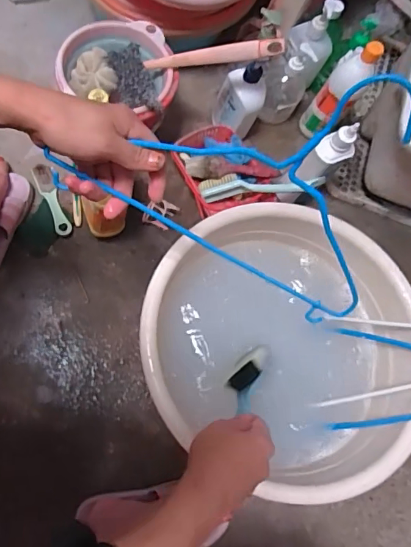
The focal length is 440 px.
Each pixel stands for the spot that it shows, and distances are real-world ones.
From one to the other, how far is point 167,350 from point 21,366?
31.2 centimetres

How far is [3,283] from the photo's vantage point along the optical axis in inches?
28.83

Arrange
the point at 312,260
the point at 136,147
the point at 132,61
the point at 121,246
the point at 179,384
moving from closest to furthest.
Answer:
the point at 136,147 → the point at 179,384 → the point at 312,260 → the point at 132,61 → the point at 121,246

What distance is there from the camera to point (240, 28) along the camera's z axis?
88.5 cm

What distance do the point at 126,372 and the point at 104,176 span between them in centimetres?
45.0

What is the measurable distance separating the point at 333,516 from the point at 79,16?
107.0 centimetres

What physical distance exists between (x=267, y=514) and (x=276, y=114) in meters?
0.75

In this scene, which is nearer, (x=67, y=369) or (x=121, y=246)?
(x=67, y=369)

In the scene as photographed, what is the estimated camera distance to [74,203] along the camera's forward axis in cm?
80.7

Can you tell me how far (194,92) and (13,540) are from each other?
902 millimetres

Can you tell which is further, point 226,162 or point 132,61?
point 226,162

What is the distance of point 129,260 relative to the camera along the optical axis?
80.1cm

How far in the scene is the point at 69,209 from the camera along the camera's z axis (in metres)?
0.81

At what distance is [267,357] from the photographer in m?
0.60

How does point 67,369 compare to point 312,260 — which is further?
point 67,369

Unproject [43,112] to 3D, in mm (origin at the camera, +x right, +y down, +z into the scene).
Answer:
(-124, -122, 315)

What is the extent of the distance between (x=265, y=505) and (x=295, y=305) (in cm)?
36.5

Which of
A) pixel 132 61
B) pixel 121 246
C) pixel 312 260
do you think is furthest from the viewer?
pixel 121 246

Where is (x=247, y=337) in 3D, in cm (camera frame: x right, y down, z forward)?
(4.5, 8.4, 60.7)

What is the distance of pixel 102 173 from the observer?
0.39 m

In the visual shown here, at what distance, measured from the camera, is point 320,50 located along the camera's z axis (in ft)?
2.96

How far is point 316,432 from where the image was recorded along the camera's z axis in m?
0.59

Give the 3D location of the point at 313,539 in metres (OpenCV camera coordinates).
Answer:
(0.160, 0.431, 0.765)
